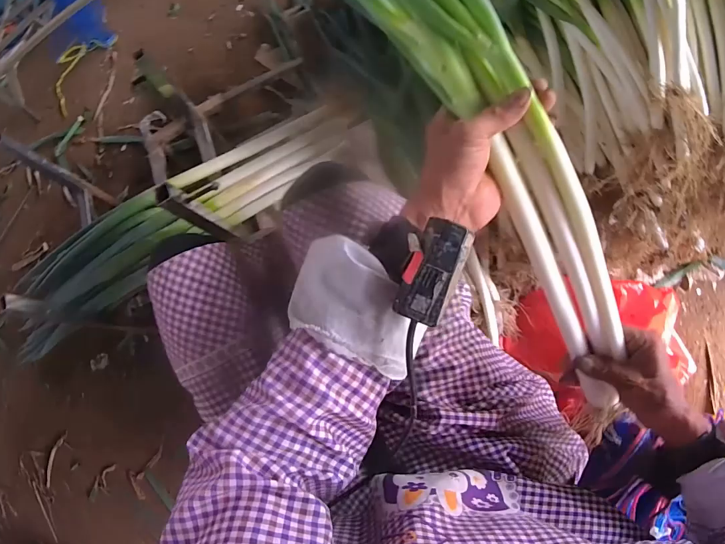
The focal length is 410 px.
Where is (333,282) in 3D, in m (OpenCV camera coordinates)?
(-0.021, 0.007, 0.295)

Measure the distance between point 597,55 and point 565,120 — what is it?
129 millimetres

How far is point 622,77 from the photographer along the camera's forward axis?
1.589ft

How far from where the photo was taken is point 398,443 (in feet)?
1.391

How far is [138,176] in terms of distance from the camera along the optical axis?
3.513 feet

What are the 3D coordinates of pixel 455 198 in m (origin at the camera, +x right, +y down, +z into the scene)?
(0.069, -0.054, 0.294)

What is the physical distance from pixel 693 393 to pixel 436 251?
1010 mm

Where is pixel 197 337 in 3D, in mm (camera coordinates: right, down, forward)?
(-165, 68, 382)

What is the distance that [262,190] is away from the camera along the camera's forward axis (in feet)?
2.264

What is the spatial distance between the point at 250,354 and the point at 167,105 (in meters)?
0.597

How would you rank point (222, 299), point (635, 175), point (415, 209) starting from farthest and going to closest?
1. point (635, 175)
2. point (222, 299)
3. point (415, 209)

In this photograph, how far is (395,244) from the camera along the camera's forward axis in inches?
11.72

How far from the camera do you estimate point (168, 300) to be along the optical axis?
38.0 cm

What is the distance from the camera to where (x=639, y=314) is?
0.663 metres

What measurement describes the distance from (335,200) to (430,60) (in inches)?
6.18

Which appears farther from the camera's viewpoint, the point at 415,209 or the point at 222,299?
the point at 222,299

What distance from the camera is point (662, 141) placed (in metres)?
0.447

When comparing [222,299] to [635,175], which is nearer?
[222,299]

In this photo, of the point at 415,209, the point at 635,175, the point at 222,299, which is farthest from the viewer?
the point at 635,175

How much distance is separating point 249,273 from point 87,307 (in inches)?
17.75

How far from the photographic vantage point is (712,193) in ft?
1.531

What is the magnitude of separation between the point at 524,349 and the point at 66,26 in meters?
2.141
